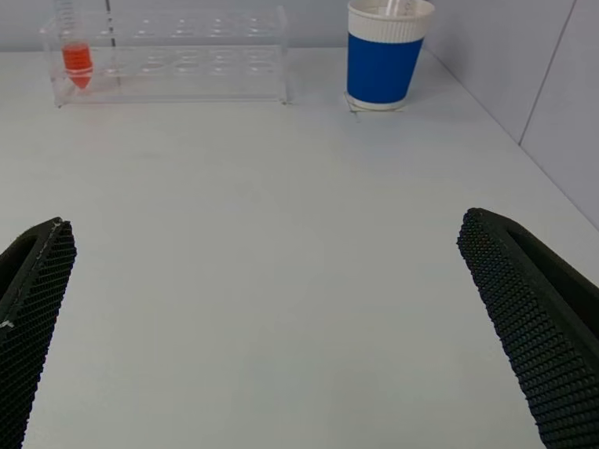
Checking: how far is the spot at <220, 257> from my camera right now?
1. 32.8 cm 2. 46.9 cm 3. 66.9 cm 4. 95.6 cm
1. 32.8 cm
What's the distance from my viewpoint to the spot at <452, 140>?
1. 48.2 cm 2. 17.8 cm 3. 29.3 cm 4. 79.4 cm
1. 48.2 cm
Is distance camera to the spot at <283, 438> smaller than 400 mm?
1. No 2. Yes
2. Yes
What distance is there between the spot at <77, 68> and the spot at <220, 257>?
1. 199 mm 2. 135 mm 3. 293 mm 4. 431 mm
3. 293 mm
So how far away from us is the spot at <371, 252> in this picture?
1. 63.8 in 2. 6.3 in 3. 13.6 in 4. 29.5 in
3. 13.6 in
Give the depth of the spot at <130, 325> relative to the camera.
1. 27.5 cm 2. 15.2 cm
1. 27.5 cm
